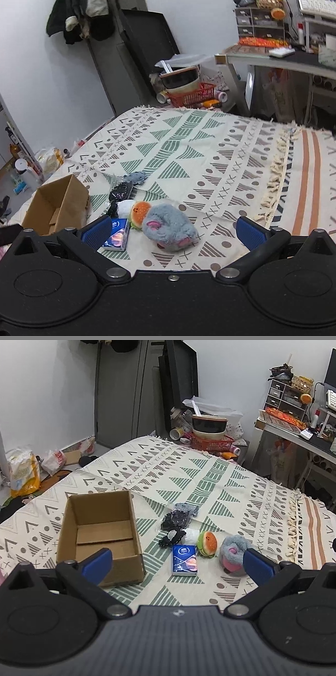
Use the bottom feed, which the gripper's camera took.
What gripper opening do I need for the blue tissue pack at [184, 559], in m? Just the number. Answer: 0.051
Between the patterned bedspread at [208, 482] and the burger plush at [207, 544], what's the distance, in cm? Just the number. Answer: 30.6
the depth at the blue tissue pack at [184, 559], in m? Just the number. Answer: 0.423
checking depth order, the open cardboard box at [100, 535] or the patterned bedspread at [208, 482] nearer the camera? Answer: open cardboard box
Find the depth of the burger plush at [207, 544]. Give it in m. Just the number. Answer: 0.450
